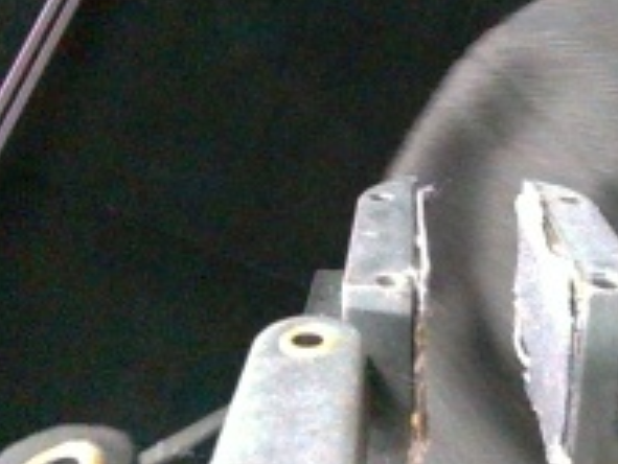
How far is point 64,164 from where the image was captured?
1.191 metres

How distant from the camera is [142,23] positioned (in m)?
1.172

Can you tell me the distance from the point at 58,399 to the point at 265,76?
68.1cm

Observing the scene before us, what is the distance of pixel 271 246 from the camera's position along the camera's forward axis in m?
1.359

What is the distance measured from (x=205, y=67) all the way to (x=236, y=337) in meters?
0.520

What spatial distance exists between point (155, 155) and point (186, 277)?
0.773 feet

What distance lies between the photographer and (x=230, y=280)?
1345 mm

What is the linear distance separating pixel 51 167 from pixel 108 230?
0.140m

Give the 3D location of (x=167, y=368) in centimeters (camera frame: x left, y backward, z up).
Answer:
(25.7, -135.0, -25.4)

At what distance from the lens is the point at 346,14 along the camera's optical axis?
4.231 ft

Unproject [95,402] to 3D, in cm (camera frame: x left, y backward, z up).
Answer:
(37.6, -132.0, -30.6)

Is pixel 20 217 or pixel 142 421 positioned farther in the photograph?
pixel 142 421

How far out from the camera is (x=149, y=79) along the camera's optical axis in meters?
1.200

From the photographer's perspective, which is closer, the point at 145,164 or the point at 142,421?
the point at 145,164

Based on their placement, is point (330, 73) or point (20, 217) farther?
point (330, 73)

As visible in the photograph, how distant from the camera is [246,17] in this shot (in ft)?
4.030

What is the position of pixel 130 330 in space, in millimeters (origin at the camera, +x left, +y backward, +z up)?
(315, -1306, -176)

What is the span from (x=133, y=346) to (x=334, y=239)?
42.3 centimetres

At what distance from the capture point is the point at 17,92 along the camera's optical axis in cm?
111.6

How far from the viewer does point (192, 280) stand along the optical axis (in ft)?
4.337

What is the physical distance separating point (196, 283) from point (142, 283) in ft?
0.311
